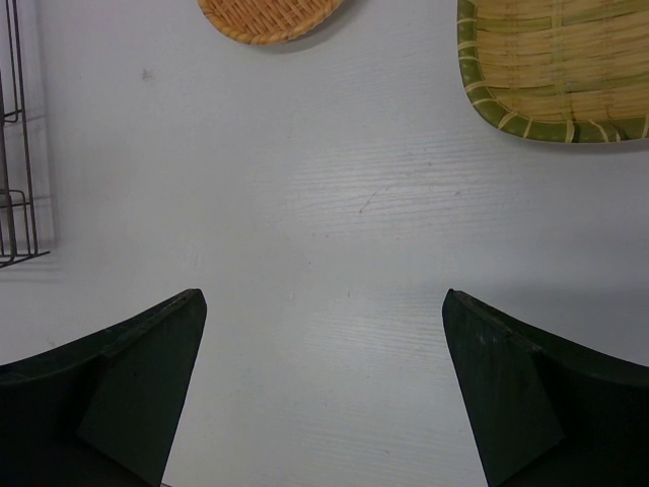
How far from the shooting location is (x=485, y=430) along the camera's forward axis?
10.9cm

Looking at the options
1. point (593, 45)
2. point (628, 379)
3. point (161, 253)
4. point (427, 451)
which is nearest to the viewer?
point (628, 379)

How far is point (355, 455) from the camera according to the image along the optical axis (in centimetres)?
33.0

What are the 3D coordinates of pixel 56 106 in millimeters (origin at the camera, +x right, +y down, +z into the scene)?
(-315, -162, 471)

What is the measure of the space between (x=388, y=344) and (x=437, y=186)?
12.6cm

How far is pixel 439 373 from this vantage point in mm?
296

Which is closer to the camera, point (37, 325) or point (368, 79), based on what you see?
point (368, 79)

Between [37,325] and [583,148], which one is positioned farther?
[37,325]

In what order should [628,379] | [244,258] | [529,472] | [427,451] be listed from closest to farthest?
[628,379] < [529,472] < [427,451] < [244,258]

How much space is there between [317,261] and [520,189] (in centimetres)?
16.1

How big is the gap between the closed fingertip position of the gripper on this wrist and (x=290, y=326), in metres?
0.209

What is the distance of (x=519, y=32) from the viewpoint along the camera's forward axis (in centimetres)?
24.5

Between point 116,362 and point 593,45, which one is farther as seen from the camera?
point 593,45

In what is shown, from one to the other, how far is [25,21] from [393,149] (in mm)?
496

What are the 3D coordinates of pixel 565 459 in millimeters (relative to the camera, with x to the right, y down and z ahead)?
(45, 40, 73)

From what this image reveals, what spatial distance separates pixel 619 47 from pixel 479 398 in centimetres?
23.3

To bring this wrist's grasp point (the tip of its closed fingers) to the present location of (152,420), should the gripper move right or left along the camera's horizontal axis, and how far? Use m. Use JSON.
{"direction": "left", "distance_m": 0.045}

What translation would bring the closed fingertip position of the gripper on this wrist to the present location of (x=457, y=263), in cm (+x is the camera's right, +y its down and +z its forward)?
(9.8, -0.6, 13.7)

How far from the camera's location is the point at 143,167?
0.415 meters

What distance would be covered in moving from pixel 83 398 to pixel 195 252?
0.325 meters

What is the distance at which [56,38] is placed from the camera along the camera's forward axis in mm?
462

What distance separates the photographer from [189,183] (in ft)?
1.276

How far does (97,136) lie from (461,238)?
1.316 feet

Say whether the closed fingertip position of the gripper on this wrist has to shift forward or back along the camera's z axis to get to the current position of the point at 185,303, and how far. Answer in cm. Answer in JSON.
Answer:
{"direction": "back", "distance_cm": 2.0}

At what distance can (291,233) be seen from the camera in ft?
1.124

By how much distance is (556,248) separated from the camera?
0.847 ft

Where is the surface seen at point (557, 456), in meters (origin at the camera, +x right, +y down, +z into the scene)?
(0.045, 0.041, 0.075)
